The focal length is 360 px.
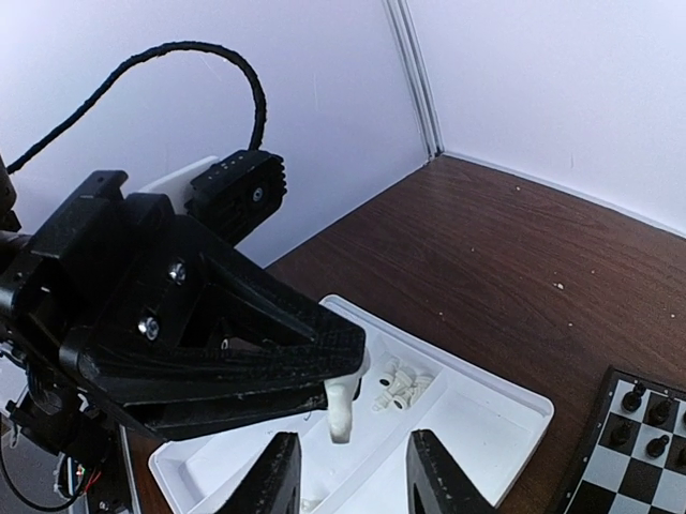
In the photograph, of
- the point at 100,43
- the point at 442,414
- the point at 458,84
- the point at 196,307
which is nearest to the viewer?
the point at 196,307

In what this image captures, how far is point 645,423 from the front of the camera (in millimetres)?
204

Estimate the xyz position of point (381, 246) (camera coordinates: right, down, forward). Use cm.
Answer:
(4.7, -1.0, 51.9)

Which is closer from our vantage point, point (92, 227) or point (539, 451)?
point (92, 227)

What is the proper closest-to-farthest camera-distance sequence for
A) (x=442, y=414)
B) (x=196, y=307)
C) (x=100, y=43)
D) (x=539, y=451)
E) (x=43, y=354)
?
(x=43, y=354) < (x=196, y=307) < (x=539, y=451) < (x=442, y=414) < (x=100, y=43)

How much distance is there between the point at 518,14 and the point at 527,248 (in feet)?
1.102

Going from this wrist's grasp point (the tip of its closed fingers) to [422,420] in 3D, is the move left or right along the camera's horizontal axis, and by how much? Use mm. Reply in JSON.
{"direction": "right", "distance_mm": 65}

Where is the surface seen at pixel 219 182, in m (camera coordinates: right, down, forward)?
(-0.059, -0.033, 0.158)

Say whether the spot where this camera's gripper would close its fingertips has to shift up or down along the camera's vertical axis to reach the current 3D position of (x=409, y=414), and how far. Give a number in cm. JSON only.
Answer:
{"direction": "down", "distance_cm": 8.2}

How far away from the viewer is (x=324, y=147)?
608 mm

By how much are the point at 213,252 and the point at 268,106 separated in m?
0.476

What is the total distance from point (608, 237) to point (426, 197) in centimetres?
29.5

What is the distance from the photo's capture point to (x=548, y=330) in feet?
1.076

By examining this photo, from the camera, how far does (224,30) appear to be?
1.444 ft

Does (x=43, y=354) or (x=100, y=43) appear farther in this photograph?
(x=100, y=43)

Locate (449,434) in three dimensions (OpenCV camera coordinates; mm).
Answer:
(88, 156, 281)

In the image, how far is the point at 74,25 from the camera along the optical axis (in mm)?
317

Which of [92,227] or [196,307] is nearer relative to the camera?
[92,227]

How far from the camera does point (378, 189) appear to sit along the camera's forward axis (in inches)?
27.91

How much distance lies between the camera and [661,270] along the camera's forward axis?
0.317 meters

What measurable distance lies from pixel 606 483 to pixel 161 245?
31.8cm

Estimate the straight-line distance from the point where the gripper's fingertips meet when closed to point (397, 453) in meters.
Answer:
0.228

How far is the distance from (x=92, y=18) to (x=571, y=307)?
684 millimetres

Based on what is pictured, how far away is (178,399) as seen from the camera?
0.091m

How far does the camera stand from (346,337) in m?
0.109

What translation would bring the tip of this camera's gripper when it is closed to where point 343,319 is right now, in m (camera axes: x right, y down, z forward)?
(-0.003, -0.034, 0.021)

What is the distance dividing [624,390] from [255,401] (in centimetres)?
30.1
